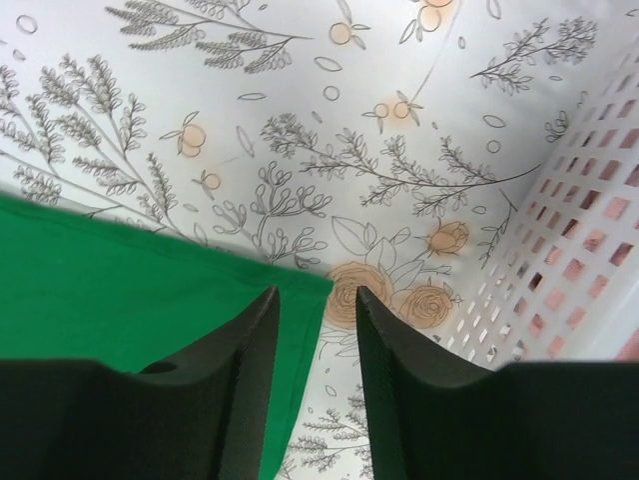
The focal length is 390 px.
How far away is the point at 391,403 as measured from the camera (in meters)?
0.069

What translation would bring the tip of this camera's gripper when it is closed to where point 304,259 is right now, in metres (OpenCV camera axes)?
(-0.006, -0.012, 0.042)

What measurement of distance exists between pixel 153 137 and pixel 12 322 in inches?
4.56

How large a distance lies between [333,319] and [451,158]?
9.9cm

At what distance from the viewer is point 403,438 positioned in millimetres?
61

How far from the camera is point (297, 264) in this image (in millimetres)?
192

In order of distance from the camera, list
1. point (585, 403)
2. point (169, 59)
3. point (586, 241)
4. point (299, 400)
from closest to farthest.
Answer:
point (585, 403) → point (586, 241) → point (169, 59) → point (299, 400)

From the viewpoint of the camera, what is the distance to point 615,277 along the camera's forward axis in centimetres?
9.6

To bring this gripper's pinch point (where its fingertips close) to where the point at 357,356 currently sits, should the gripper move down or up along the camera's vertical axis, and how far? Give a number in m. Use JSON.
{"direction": "down", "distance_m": 0.043}

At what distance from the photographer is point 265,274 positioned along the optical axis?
19.2 centimetres

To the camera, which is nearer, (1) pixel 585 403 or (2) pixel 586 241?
(1) pixel 585 403

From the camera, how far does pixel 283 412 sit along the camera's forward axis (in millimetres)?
225

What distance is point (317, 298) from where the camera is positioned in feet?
0.654

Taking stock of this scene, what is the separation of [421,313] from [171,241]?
0.133 meters

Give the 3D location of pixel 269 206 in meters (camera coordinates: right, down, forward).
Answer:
(-0.023, -0.017, 0.180)

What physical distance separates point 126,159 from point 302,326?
0.374 ft

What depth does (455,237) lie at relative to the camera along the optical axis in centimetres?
19.5

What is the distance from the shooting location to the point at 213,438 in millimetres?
59

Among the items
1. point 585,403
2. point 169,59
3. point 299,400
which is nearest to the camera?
point 585,403

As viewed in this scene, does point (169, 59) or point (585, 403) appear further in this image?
point (169, 59)

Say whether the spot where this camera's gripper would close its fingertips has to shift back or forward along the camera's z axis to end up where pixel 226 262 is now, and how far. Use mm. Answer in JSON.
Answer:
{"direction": "forward", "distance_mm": 38}

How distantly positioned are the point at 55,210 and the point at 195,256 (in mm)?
63

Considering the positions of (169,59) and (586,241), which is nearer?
(586,241)

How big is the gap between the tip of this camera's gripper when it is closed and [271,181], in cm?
5.8

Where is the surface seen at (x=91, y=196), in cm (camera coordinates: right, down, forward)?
(-10.0, -2.1, 17.0)

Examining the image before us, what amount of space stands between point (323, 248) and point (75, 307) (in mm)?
123

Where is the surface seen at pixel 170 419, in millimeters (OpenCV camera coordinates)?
(-19, 22, 49)
